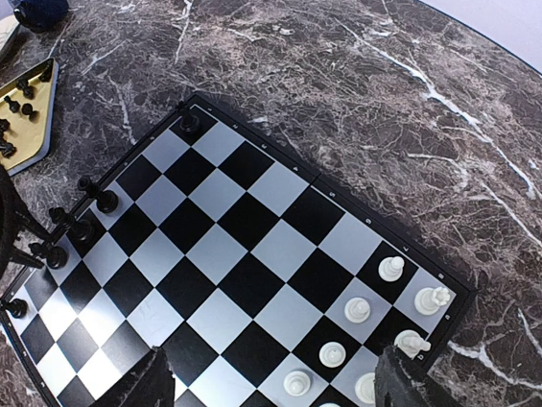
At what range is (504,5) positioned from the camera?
0.911 feet

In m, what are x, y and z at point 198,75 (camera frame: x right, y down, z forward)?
(-0.075, -0.131, 0.314)

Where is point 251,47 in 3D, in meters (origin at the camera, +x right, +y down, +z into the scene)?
(-0.021, -0.165, 0.323)

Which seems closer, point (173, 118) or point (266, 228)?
point (266, 228)

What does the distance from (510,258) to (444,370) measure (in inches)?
3.99

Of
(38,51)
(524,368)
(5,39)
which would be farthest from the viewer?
(5,39)

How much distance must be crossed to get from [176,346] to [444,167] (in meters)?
0.245

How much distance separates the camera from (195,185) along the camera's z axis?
242 millimetres

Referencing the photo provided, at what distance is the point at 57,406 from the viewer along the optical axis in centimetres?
18.1

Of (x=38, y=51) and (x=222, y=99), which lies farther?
(x=38, y=51)

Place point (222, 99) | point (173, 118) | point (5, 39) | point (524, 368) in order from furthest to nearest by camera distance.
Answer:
1. point (5, 39)
2. point (222, 99)
3. point (173, 118)
4. point (524, 368)

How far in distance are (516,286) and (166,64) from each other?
1.294ft

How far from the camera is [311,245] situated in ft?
0.706

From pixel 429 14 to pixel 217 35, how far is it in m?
0.260

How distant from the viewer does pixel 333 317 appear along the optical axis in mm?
195

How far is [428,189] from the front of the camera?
23.9cm

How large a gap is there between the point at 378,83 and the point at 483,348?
0.801 feet

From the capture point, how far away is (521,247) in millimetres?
210

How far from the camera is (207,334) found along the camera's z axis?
0.648 feet

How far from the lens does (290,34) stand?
1.070 feet

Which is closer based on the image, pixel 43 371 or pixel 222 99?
pixel 43 371

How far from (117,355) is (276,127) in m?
0.220

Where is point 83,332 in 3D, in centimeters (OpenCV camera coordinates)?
(-13.8, 9.5, 20.3)
